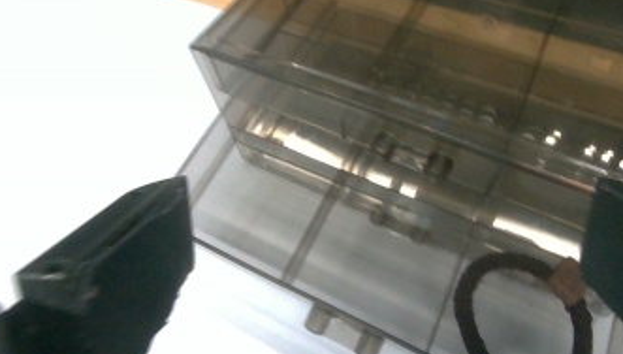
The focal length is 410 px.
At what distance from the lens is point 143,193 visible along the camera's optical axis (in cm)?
8.3

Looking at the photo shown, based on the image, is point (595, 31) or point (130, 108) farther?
point (130, 108)

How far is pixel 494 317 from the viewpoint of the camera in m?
0.22

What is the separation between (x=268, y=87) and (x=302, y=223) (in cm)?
9.7

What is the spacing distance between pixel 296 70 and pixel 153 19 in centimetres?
25.2

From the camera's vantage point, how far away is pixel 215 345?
0.23 m

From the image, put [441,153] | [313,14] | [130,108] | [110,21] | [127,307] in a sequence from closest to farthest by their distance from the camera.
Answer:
[127,307] < [441,153] < [313,14] < [130,108] < [110,21]

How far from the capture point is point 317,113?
19.4 cm

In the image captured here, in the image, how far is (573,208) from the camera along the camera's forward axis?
15.4 centimetres

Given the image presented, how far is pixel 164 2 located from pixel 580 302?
0.40 m

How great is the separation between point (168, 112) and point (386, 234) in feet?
0.62

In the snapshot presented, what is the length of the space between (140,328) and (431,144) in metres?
0.13

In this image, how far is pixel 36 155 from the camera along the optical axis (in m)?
0.31

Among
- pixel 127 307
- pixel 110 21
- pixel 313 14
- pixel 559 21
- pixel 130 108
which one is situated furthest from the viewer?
pixel 110 21

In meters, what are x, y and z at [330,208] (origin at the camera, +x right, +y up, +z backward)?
(0.013, -0.020, -0.262)

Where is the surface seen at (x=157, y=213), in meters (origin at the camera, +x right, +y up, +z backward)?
(-0.028, -0.007, -0.078)

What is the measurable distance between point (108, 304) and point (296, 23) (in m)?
0.23

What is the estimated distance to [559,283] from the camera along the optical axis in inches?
6.76

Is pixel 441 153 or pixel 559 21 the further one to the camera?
pixel 559 21

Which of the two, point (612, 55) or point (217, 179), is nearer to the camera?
point (612, 55)

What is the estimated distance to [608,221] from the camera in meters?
0.08

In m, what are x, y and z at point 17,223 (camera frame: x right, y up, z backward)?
(-0.195, -0.031, -0.288)

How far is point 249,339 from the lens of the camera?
0.754 feet
